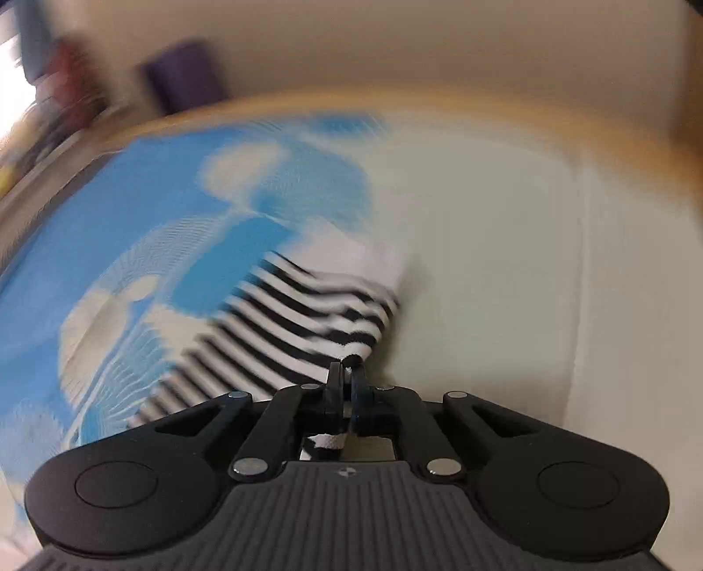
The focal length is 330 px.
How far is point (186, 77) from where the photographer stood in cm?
75.7

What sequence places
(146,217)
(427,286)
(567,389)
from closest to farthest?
(567,389), (427,286), (146,217)

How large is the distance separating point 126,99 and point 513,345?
4.316ft

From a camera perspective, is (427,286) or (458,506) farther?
(427,286)

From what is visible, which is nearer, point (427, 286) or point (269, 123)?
point (427, 286)

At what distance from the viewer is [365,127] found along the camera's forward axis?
43.9 cm

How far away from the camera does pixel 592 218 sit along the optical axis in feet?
0.83

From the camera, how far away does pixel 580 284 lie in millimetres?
214

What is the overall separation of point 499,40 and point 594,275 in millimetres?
580

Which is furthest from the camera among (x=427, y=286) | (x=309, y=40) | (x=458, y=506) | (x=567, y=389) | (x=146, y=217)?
(x=309, y=40)

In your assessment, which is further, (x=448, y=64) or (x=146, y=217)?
(x=448, y=64)

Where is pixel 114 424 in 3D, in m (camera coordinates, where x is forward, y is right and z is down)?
(0.216, -0.210, 0.115)

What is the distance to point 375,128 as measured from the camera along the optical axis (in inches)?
17.01

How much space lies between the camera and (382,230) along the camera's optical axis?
0.978 feet

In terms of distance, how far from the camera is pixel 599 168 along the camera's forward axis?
0.29 m

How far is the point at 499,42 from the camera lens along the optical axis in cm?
47.5

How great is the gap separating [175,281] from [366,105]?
38.1 centimetres

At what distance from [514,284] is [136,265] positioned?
420mm

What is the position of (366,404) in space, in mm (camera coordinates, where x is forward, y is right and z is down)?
(97, 4, 34)

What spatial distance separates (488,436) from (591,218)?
0.975 ft

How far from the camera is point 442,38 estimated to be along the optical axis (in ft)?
1.74

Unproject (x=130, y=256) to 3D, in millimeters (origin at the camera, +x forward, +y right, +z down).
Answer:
(372, -303, -52)

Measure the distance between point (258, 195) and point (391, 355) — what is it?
277mm
